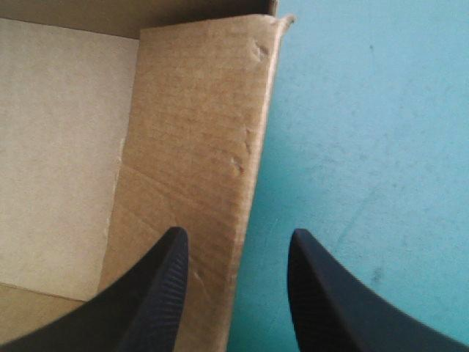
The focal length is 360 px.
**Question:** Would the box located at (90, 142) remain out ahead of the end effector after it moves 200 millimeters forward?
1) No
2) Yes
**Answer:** 1

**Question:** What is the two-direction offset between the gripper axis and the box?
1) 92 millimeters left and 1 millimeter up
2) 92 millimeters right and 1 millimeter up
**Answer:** 1

